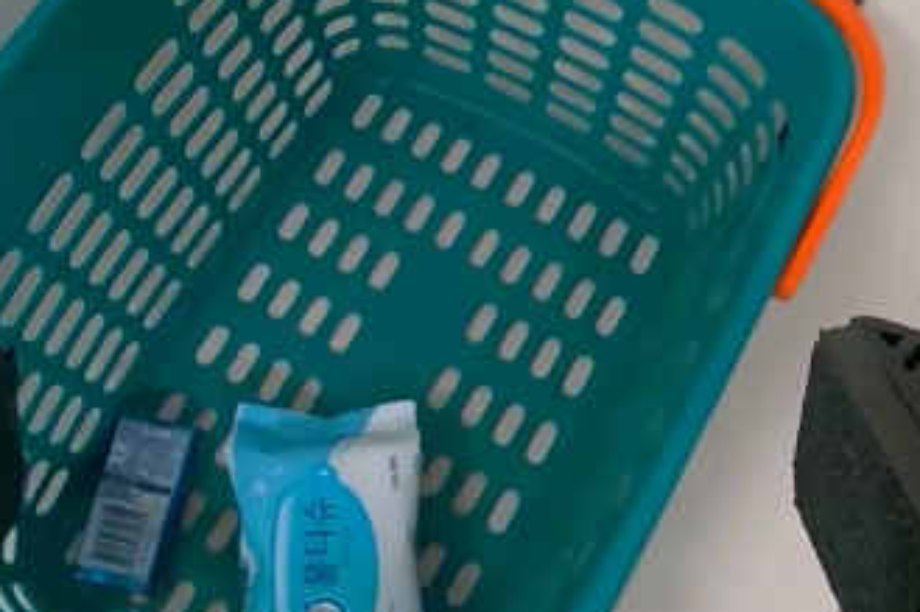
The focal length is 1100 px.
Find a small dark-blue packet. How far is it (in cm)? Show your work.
Position in the image: (135, 507)
Opposite edges: (103, 585), (163, 422)
Span in the image = √((163 − 103)² + (585 − 422)²) = 174 px
Actual span ≈ 7.5 cm
Depth = focal length × actual span / span in the image = 1100 × 7.5 / 174 = 47.4 cm
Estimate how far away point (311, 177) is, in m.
0.566
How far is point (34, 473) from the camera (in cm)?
47.5
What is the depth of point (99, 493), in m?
0.491
